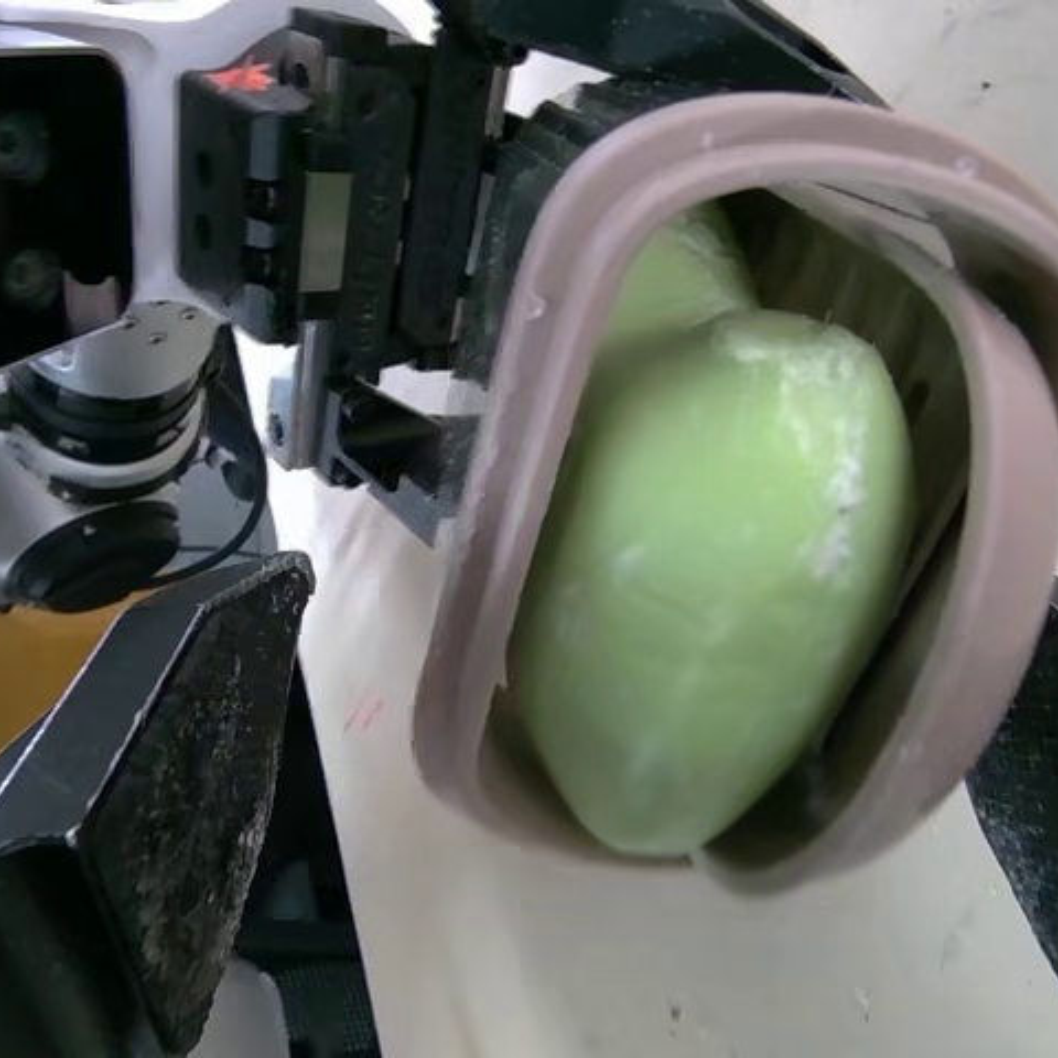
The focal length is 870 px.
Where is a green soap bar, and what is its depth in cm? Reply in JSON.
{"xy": [724, 552], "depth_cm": 5.9}
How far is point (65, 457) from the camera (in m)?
0.29
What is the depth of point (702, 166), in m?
0.06
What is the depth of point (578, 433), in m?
0.07
